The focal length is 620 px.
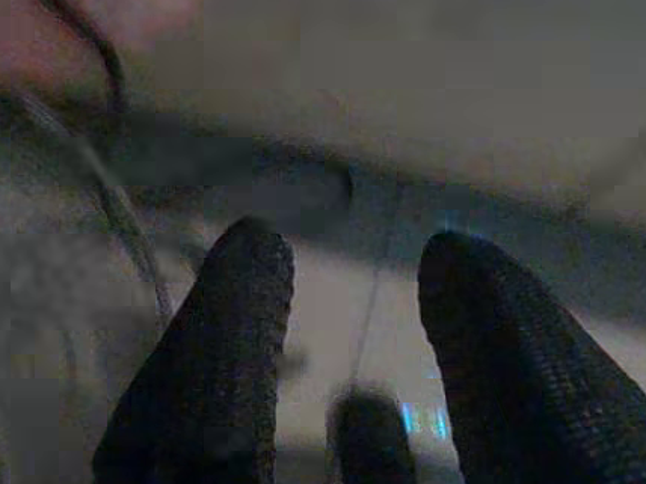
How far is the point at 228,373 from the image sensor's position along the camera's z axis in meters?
0.07

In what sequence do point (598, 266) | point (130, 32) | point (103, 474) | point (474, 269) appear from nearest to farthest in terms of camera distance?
point (103, 474)
point (474, 269)
point (130, 32)
point (598, 266)

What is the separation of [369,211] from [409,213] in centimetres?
4.2

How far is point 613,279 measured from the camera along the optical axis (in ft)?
1.96

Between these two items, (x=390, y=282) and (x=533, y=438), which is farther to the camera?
(x=390, y=282)

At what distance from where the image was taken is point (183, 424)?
6.1cm

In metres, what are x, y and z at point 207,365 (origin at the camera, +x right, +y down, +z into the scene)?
(-0.012, 0.013, 0.066)

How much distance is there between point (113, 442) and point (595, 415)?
48mm

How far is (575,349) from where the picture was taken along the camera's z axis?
0.07m

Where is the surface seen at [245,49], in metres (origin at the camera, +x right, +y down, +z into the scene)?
(-0.053, -0.133, 0.414)

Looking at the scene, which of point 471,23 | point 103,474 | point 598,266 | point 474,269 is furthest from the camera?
point 598,266

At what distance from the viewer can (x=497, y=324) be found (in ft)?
0.24

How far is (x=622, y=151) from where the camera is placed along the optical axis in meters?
0.43

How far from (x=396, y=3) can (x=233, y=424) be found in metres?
0.30

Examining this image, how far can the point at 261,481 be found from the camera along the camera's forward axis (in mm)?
64

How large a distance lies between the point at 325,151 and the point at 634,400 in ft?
1.86

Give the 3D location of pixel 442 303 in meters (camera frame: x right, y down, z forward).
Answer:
(0.018, 0.009, 0.092)

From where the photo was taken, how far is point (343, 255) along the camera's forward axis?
622 mm

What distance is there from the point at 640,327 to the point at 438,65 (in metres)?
0.37

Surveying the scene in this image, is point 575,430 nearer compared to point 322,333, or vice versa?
point 575,430

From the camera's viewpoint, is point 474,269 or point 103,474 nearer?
point 103,474

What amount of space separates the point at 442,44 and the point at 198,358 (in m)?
0.32

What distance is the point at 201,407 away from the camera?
0.204 ft
